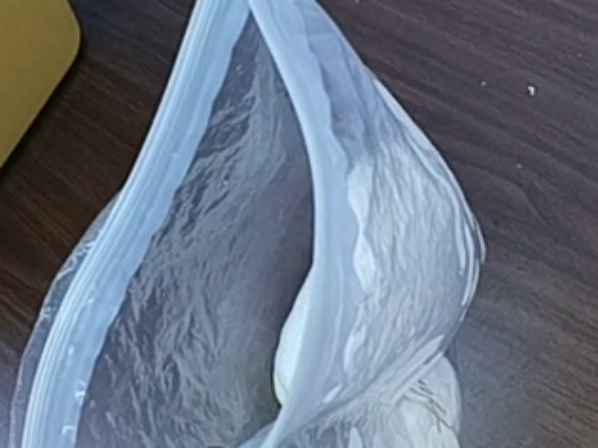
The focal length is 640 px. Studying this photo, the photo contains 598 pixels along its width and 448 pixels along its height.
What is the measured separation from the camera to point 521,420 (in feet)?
1.08

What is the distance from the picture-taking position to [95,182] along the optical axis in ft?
1.34

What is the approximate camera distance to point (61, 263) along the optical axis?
0.39 metres

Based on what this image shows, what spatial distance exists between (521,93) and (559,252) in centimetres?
10.5

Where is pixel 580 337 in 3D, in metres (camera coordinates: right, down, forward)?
(0.159, 0.067, 0.339)

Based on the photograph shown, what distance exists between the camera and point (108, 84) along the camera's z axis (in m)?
0.43

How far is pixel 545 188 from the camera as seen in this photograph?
368 millimetres

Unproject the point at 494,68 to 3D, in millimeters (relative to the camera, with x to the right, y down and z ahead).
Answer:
(129, -98, 397)

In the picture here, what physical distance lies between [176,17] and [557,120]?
27.4 centimetres

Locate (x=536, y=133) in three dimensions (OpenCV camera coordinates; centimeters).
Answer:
(14.8, -5.3, 37.9)

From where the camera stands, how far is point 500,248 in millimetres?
361

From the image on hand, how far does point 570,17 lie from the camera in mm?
401

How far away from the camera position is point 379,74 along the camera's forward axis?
0.41 metres

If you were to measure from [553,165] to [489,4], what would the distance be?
12.4 centimetres

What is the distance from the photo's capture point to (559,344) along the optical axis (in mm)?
339
